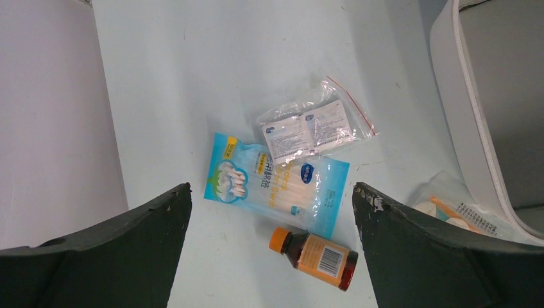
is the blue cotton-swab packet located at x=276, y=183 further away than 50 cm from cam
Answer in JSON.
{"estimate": false}
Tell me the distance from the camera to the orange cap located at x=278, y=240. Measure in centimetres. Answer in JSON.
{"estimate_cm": 32.5}
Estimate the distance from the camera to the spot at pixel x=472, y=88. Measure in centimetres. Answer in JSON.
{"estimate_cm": 20.8}
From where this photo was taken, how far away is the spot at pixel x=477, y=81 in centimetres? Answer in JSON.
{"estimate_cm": 27.5}
